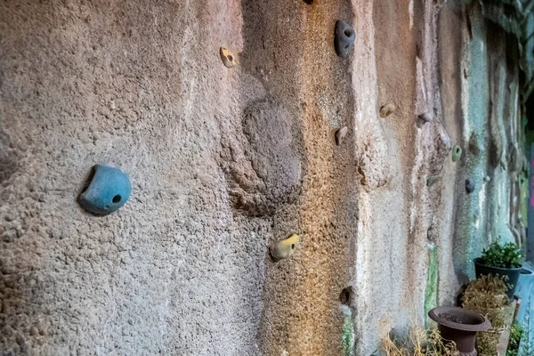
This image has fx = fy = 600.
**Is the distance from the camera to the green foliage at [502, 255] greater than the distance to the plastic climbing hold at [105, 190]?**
Yes.

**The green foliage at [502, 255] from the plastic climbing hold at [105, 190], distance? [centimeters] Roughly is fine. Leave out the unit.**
269

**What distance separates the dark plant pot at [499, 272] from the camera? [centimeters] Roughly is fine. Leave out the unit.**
351

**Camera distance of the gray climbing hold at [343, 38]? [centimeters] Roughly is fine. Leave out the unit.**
230

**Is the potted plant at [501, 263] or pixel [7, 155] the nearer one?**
pixel [7, 155]

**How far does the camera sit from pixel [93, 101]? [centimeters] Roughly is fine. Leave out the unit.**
172

